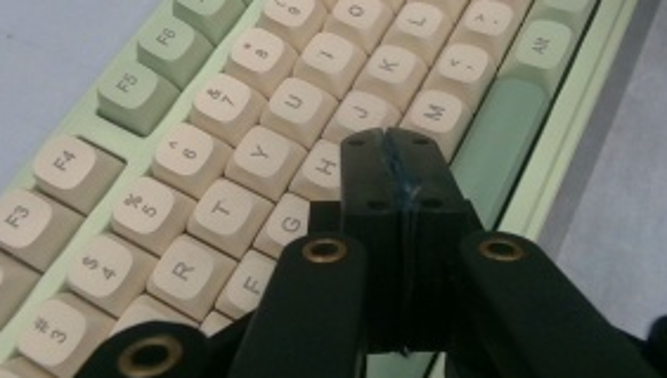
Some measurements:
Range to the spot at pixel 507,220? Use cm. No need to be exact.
14 cm
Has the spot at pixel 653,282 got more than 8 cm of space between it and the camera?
Yes
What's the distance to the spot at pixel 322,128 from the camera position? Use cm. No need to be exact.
15 cm
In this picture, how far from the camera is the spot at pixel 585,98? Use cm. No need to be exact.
15 cm
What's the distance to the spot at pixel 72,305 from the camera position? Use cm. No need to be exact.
13 cm
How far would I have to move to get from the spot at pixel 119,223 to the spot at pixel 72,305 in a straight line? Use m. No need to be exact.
0.02 m
